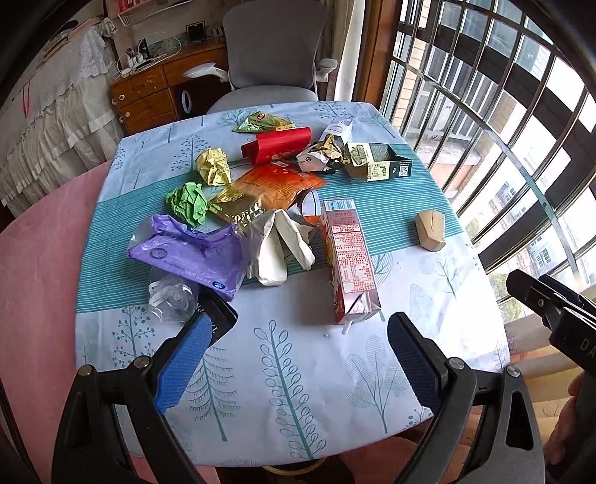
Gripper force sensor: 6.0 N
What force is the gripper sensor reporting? 6.0 N
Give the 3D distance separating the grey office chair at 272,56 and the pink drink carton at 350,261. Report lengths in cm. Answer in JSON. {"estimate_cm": 106}
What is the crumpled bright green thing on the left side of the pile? It looks like a crumpled piece of green paper or wrapper.
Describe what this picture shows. A two-jawed gripper is held over a cloth-covered table scattered with empty wrappers, bags and cartons, beside a barred window with a chair and wooden desk behind.
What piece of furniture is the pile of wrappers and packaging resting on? A table with a patterned tablecloth
